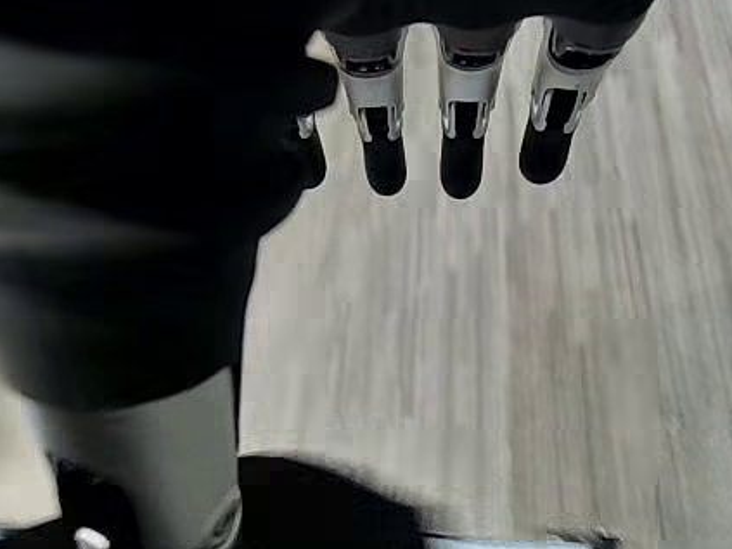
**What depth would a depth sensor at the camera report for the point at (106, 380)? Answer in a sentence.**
The camera is separated from the point at (106, 380) by 6.8 centimetres.

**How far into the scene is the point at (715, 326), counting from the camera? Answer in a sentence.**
Looking through the camera, the point at (715, 326) is about 63.4 centimetres away.

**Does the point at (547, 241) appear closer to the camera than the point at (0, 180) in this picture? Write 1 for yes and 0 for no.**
0

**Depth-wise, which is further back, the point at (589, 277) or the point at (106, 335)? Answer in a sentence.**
Comparing the point at (589, 277) with the point at (106, 335), the object at greater depth is the point at (589, 277).

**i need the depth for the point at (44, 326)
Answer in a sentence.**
Along the camera's viewing axis, the point at (44, 326) is 6.3 centimetres out.

